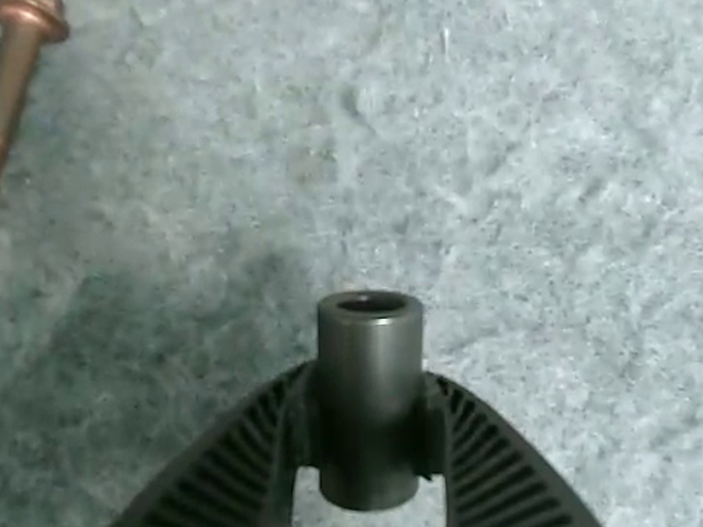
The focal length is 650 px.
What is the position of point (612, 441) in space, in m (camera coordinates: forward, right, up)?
(0.160, 0.065, -0.045)

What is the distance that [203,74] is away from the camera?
189 millimetres

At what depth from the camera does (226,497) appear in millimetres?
89

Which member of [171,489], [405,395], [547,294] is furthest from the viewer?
[547,294]

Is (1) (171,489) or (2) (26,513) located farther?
(2) (26,513)

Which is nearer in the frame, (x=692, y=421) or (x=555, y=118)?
(x=692, y=421)

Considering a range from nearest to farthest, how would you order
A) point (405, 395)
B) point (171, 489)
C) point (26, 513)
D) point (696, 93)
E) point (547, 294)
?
point (171, 489)
point (405, 395)
point (26, 513)
point (547, 294)
point (696, 93)

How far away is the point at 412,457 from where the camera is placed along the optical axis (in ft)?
0.369

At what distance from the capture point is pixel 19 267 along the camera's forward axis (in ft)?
0.549

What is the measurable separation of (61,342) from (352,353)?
0.286 feet

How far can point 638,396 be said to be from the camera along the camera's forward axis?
0.164 metres

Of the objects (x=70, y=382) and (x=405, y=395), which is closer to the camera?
(x=405, y=395)

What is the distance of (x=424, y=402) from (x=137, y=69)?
5.10 inches

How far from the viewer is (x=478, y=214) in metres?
0.179

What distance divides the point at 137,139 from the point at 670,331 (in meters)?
0.152

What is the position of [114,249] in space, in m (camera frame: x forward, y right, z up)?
(0.170, -0.059, 0.003)

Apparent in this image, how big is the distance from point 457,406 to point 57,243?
0.365ft

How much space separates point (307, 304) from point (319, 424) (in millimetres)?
57

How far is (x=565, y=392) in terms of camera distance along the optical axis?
163mm

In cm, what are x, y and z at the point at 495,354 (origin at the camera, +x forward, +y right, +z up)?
(16.6, 3.7, -2.3)

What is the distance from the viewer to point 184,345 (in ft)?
0.533

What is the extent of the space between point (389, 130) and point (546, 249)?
0.182 feet

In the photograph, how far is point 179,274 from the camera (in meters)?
0.168
